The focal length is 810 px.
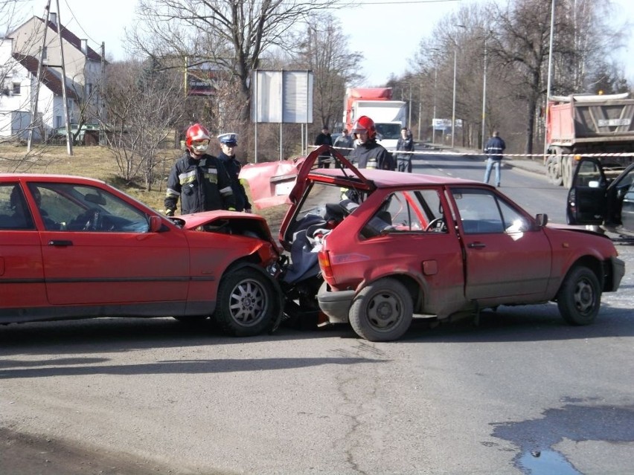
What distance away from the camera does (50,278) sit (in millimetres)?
6828

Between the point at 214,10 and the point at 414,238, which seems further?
the point at 214,10

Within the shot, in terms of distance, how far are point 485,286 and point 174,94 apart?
1743cm

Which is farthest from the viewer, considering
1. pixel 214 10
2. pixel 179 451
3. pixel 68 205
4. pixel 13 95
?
pixel 214 10

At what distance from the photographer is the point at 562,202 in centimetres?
2270

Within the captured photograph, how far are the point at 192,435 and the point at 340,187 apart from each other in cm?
367

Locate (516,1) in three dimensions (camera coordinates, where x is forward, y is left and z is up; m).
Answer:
(48.03, -11.81, 13.99)

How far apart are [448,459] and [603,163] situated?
2315 centimetres

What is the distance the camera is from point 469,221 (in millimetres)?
7949

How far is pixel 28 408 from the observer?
547 centimetres

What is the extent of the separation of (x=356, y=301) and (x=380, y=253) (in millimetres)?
495

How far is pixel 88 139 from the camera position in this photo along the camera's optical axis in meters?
48.3

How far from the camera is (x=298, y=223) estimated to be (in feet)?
28.4

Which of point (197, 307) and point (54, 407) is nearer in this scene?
point (54, 407)

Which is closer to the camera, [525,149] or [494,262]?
[494,262]

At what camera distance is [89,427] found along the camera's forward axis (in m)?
5.14

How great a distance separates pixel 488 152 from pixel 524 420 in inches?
903

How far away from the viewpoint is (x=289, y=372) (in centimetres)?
650

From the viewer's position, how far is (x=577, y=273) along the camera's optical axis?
8.41m

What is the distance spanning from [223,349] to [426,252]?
2082mm

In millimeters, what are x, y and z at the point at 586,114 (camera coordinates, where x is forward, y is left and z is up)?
(26141, -8679, 3974)

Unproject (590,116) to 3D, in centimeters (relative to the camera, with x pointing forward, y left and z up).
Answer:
(2611, -879, 390)

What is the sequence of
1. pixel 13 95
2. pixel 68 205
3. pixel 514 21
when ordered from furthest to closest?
1. pixel 514 21
2. pixel 13 95
3. pixel 68 205
